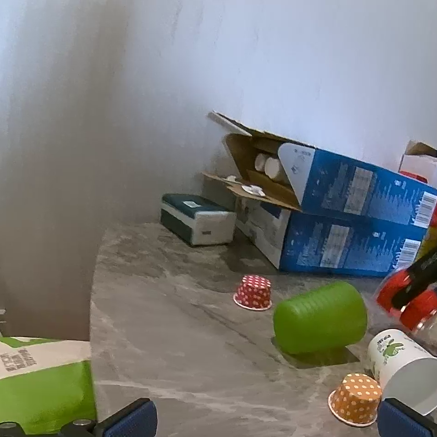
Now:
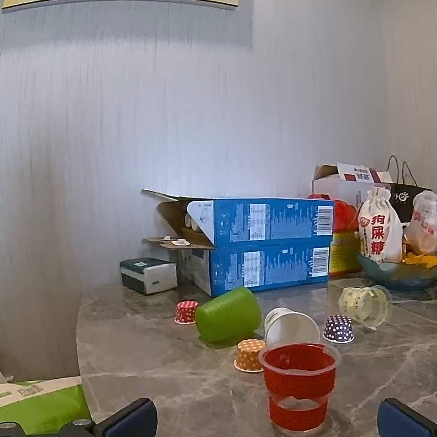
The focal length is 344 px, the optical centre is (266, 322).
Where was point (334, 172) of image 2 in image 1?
[431, 154]
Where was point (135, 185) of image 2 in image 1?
[201, 104]
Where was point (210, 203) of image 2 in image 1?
[310, 151]
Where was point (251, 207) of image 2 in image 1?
[357, 171]
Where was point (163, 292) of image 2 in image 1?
[214, 246]
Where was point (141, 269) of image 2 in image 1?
[192, 212]
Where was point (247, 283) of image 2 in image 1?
[324, 262]
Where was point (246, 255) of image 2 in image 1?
[333, 228]
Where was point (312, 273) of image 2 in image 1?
[396, 267]
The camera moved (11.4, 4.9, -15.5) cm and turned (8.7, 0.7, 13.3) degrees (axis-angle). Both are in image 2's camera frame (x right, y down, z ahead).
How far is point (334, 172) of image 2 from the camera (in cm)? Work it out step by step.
Match in image 1: (431, 154)
Lens distortion: too large to triangulate
Depth ≈ 101.3 cm
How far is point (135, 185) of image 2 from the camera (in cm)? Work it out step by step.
Match in image 1: (201, 104)
Lens distortion: too large to triangulate
Depth ≈ 76.3 cm
